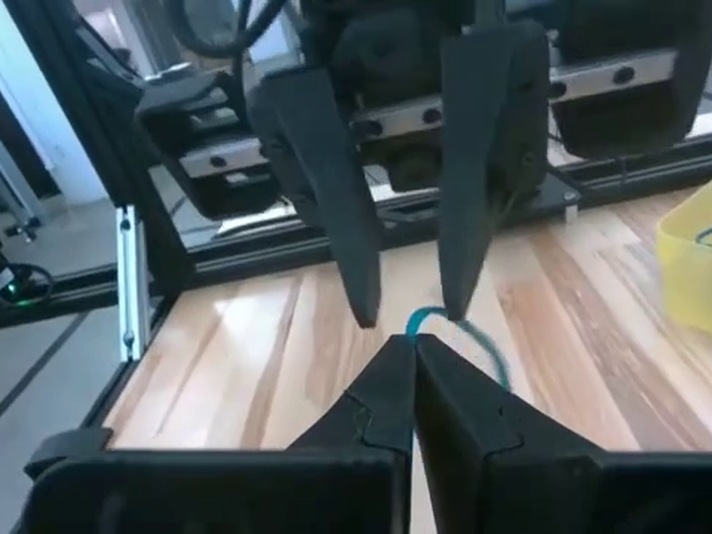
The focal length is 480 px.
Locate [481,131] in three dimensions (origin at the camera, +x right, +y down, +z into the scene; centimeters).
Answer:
(3.4, -3.7, 13.0)

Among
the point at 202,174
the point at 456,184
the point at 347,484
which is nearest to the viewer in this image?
the point at 347,484

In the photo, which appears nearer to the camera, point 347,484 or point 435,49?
point 347,484

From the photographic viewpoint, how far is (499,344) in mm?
339

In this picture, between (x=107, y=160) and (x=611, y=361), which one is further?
(x=107, y=160)

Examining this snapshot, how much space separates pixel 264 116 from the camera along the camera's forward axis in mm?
152

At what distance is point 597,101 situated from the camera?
6.57 inches

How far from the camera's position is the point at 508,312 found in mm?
366

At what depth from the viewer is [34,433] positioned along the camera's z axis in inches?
65.86

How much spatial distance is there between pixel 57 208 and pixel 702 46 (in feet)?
14.79

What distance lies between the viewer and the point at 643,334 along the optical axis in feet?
1.02

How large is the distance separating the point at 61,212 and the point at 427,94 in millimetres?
4362

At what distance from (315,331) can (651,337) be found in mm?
249

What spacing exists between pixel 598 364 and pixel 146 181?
16.81 inches

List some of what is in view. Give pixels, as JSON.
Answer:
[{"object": "teal band", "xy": [462, 334]}]

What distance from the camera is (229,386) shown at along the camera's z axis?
37.7 cm

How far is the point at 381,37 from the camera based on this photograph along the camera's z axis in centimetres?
15.5

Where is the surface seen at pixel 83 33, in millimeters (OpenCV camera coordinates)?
(-233, -200, 416)
